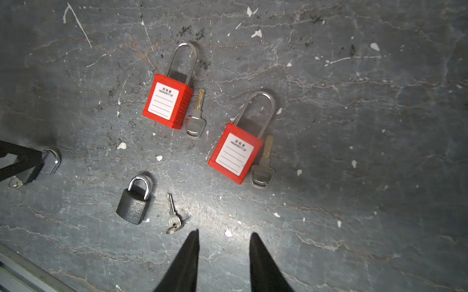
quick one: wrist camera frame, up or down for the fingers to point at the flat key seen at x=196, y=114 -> Up.
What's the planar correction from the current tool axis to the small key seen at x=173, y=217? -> 5.5cm to the left / 6.6cm down.
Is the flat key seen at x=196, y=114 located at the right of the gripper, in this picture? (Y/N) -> N.
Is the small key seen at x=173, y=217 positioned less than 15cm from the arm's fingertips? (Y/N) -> Y.
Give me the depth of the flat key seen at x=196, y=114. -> 18.5cm.
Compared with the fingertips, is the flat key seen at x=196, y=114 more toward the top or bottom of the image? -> Top.
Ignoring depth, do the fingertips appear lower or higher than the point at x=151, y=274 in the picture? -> Higher.
